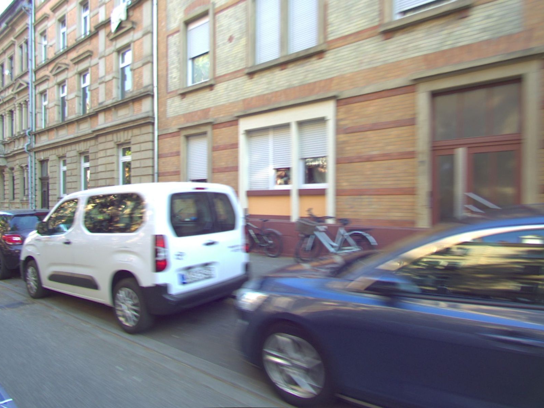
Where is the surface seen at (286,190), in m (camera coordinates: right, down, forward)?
(0.38, -0.34, 8.97)

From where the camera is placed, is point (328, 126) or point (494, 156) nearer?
point (494, 156)

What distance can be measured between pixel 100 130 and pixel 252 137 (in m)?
7.89

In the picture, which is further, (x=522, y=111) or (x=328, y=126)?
(x=328, y=126)

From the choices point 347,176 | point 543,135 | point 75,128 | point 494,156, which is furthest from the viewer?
point 75,128

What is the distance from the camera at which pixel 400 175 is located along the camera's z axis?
731 cm

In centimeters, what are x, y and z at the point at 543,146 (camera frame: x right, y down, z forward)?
(449, -93, 599)

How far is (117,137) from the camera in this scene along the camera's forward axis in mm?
13281

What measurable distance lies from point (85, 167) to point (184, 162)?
751 cm

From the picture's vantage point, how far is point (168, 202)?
3.86 meters

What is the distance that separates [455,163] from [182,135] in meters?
7.99

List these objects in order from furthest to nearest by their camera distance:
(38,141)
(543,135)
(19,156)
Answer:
(19,156)
(38,141)
(543,135)

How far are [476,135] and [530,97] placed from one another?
0.97m

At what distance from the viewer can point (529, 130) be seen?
20.4 ft

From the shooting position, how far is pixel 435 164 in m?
7.08

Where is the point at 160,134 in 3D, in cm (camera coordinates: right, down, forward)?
(-402, -241, 1191)

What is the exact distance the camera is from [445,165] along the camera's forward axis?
23.0 feet

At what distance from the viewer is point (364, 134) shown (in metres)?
7.72

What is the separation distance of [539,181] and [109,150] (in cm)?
1368

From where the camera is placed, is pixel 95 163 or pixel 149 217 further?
pixel 95 163

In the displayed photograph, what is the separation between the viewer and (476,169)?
6.74m

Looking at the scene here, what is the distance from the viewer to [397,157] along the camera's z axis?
7.34 m

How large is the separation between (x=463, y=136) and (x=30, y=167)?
21330 mm
